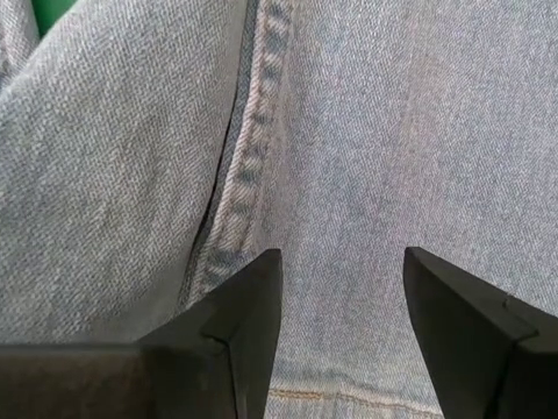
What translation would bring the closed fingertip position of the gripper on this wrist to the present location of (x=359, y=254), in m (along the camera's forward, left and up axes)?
(0.023, -0.010, 0.003)

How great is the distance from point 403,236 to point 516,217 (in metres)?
0.048

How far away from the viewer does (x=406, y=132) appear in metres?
0.130

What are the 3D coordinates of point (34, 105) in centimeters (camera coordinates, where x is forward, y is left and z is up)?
(8.5, 5.3, 2.3)

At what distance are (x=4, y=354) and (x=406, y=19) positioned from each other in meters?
0.137

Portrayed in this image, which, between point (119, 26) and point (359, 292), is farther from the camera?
point (359, 292)

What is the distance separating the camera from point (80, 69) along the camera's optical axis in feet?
0.286

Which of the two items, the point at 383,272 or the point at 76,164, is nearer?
the point at 76,164

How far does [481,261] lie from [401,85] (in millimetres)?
73

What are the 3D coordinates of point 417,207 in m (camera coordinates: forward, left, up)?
(0.134, -0.050, 0.001)

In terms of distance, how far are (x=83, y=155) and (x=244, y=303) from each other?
0.051m

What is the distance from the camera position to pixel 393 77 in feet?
0.416

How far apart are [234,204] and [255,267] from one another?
2.7cm

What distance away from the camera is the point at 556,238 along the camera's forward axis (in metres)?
0.143

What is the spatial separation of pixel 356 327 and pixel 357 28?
10.2 cm

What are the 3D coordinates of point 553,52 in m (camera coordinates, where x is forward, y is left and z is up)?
(0.134, -0.103, 0.059)

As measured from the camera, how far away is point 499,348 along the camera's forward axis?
0.061m

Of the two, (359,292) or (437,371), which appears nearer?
(437,371)

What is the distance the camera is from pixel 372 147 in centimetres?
12.8

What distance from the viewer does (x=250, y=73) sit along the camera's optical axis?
0.372 ft

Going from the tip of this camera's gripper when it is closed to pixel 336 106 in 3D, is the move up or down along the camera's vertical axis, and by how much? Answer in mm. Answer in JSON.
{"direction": "up", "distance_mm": 53}

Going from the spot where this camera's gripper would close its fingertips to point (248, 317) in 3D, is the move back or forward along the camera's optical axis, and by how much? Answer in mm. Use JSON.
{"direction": "back", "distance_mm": 38}

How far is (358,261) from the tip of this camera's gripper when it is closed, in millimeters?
25

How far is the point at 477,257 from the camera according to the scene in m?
0.139

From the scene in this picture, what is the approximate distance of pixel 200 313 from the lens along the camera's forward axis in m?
0.069
